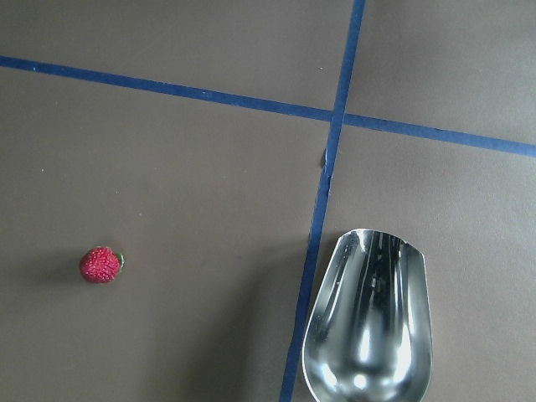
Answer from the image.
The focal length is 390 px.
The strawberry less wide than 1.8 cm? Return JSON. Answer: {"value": false}
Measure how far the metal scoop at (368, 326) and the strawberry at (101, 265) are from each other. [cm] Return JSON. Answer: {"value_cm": 22.5}
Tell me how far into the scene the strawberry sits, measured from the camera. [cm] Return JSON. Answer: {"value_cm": 32.5}
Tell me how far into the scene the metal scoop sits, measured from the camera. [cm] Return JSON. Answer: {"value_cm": 31.1}
